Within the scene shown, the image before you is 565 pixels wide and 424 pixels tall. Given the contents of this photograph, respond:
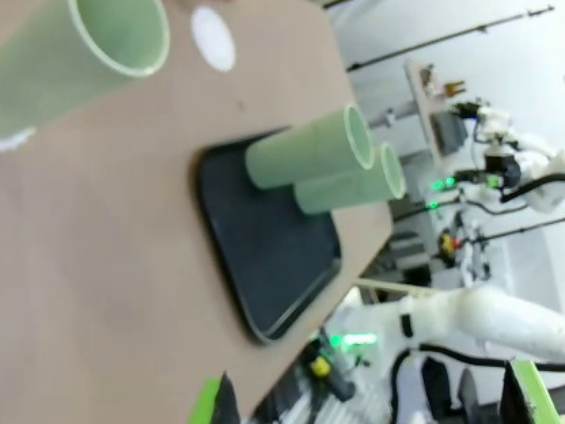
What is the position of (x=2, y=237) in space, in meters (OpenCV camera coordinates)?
(-0.217, 0.019, 0.340)

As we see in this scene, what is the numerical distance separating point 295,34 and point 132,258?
2.197ft

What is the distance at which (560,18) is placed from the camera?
7.886ft

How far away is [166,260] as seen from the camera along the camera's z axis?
1.649ft

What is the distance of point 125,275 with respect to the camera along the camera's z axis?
44.7cm

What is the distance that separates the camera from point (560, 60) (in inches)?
98.44

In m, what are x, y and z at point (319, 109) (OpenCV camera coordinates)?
(0.074, -0.208, 0.987)

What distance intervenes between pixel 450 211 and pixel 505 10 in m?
1.23

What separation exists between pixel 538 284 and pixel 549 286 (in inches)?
2.35

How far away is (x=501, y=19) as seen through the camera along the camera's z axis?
8.198 feet

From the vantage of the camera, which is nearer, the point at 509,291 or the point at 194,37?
the point at 194,37

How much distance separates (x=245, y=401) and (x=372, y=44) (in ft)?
8.60

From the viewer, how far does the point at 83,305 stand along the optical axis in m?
0.40

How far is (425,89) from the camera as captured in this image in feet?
7.49

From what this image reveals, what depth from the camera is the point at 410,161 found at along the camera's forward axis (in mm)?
2933

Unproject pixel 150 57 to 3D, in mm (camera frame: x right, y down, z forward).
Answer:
(-88, -100, 306)

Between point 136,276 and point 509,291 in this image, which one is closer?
point 136,276

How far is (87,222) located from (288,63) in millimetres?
580

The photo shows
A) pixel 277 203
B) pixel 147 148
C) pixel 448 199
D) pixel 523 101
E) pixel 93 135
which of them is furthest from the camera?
pixel 523 101

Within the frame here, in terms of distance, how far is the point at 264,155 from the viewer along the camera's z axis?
662 mm

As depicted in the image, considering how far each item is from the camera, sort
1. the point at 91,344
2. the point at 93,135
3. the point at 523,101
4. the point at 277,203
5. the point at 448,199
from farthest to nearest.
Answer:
1. the point at 523,101
2. the point at 448,199
3. the point at 277,203
4. the point at 93,135
5. the point at 91,344

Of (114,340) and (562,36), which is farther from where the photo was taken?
(562,36)

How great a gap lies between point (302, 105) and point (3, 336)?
2.284 ft
